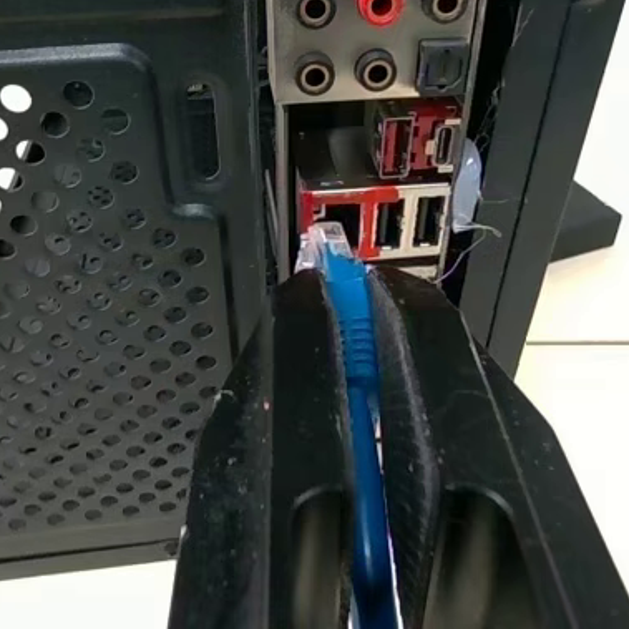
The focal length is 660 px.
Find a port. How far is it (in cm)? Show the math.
Pixel: (429, 206)
Endpoints: (424, 246), (431, 198)
Span in pixels = sqrt((431 - 424)^2 + (246 - 198)^2) = 49 px
Actual span ≈ 1.2 cm
Distance = focal length * actual span / span in pixels = 660 * 1.2 / 49 = 16.2 cm
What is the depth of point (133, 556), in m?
0.208
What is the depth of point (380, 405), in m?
0.074
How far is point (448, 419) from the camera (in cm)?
6.2
